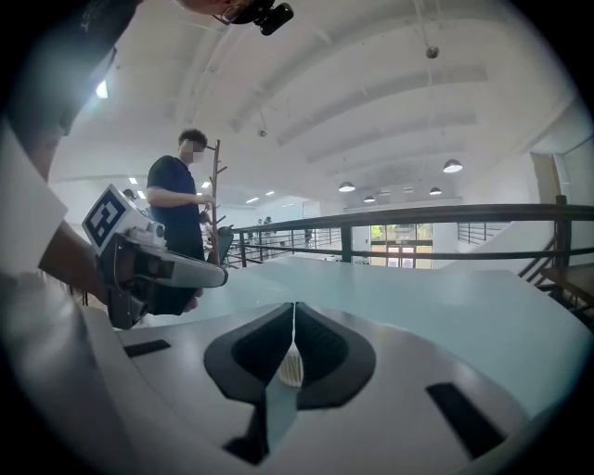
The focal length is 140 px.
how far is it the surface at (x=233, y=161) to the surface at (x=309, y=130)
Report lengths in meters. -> 2.33 m.
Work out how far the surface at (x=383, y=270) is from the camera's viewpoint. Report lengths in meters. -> 0.57 m.
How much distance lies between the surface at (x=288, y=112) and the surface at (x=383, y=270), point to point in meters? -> 3.71 m.
